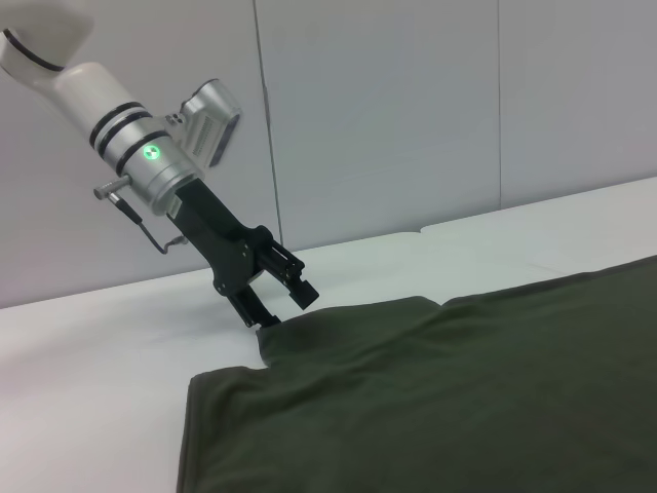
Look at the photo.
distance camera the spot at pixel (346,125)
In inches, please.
34.6
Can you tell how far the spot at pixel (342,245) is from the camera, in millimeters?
890
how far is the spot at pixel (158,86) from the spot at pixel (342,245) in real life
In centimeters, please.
32.3
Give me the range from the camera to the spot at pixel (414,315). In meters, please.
0.594
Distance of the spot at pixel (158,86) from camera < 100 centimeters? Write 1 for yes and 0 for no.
1
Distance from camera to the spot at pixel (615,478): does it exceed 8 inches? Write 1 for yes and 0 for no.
1
